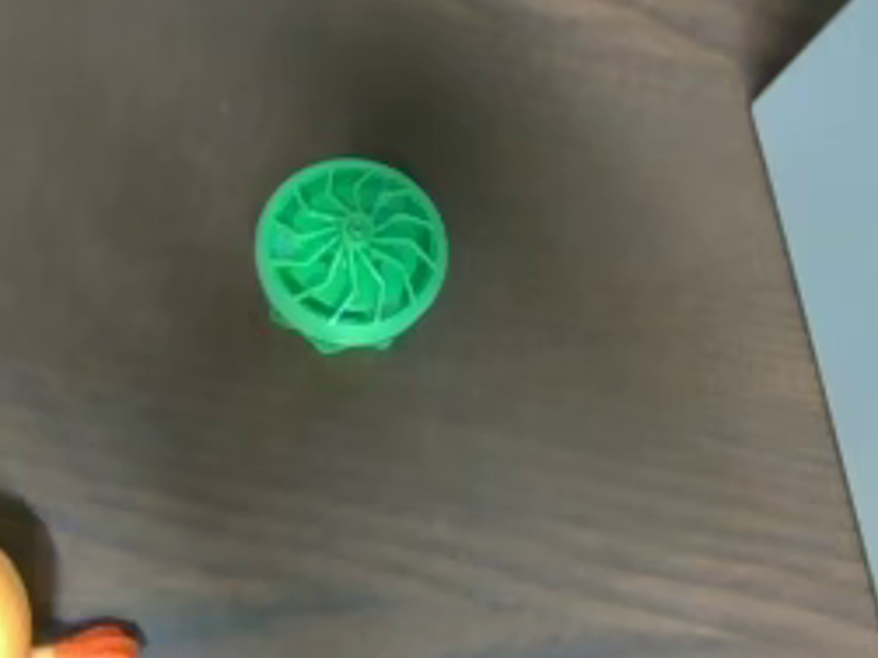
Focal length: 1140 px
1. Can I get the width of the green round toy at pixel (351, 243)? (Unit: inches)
Roughly 2.0 in
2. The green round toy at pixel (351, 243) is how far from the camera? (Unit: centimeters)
Roughly 30.0 cm
